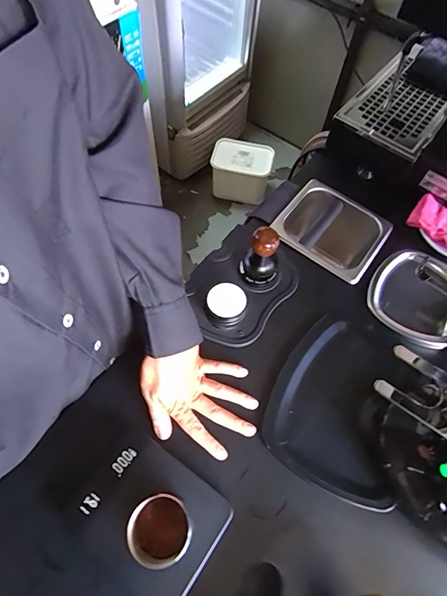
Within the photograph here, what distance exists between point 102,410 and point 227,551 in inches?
8.83

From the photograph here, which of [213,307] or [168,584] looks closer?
[168,584]

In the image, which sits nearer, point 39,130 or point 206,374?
point 39,130

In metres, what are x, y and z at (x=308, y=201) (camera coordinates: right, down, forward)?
(0.165, -0.186, 0.710)

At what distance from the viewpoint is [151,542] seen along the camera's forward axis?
0.371m

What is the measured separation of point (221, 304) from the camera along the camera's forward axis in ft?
1.709

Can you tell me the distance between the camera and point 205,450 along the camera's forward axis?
464 millimetres

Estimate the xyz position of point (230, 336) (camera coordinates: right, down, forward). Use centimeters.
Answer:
(1.0, 5.7, 54.4)

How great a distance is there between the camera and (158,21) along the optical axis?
1.201 meters

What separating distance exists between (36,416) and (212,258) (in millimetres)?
337

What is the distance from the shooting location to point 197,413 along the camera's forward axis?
1.577ft

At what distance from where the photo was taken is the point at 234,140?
1.735 m

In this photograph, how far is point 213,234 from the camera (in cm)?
186.4

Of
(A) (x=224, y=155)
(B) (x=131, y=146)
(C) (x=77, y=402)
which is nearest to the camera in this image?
(B) (x=131, y=146)

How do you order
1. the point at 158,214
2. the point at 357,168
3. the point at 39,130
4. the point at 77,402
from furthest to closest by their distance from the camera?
1. the point at 357,168
2. the point at 77,402
3. the point at 158,214
4. the point at 39,130

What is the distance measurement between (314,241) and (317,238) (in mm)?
10

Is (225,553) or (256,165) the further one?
(256,165)

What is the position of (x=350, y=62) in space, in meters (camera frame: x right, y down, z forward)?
(0.517, -0.958, 1.505)

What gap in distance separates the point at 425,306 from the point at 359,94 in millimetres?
1047

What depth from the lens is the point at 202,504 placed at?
415 mm

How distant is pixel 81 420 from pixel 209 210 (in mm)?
1500

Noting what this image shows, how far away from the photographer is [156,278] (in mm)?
395

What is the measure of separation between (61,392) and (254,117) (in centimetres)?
204.7
